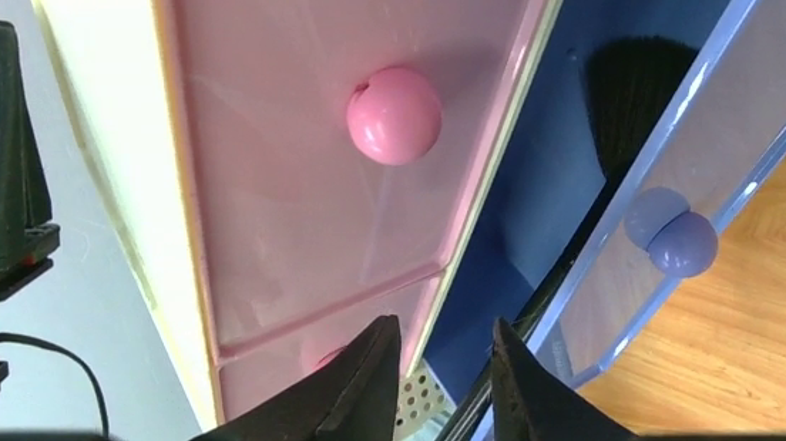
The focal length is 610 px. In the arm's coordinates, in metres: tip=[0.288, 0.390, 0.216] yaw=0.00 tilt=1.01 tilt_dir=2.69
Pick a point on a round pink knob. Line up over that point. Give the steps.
Round pink knob: pixel (393, 110)
Where the gripper would land: (606, 267)
Offset right in the picture ≈ 0.003 m
Offset up in the picture ≈ 0.057 m
Picture right, in the arm's axes = (cos(yaw), sin(yaw)) = (cos(0.00), sin(0.00)) = (1.000, 0.000)
Picture up, in the arm's axes = (-sin(yaw), cos(yaw)) = (0.000, 1.000)
Move = offset right × picture right + offset up × picture up = 0.003 × (1.000, 0.000) + 0.057 × (0.000, 1.000) = (0.003, 0.057) m
Target = tip + move = (0.288, 0.390) + (0.003, 0.057) = (0.291, 0.447) m
Length of the move = √(0.003² + 0.057²) = 0.057 m
Lined up before the move (within 0.02 m)? 0.057 ≥ 0.02, so no
